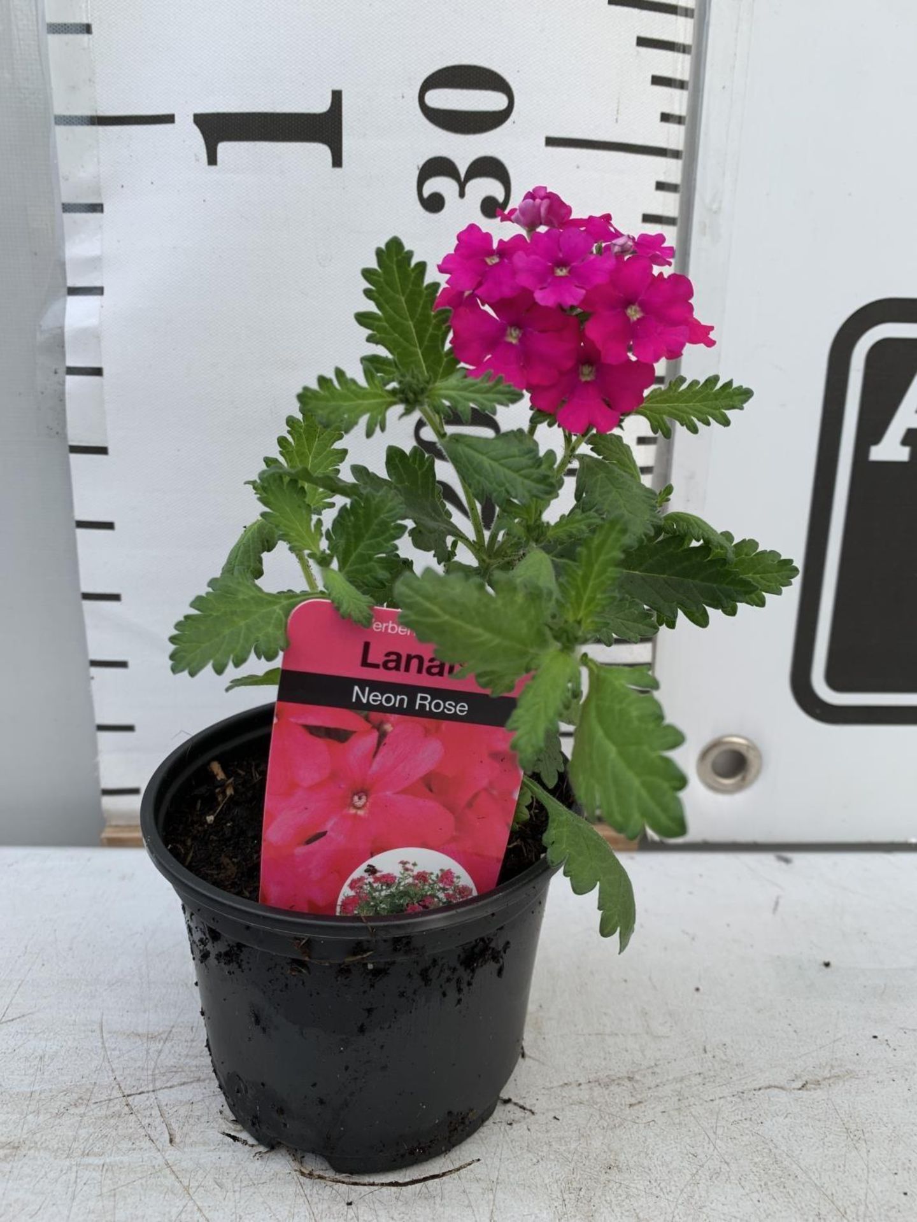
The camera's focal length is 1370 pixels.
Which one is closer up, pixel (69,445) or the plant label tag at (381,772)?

It looks like the plant label tag at (381,772) is nearer.

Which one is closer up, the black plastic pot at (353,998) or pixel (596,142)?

It looks like the black plastic pot at (353,998) is nearer.

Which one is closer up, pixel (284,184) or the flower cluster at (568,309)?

It looks like the flower cluster at (568,309) is nearer.

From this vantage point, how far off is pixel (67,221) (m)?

Depth: 0.520 metres.

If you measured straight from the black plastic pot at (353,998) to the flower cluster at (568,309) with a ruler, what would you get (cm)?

About 20.1 centimetres.

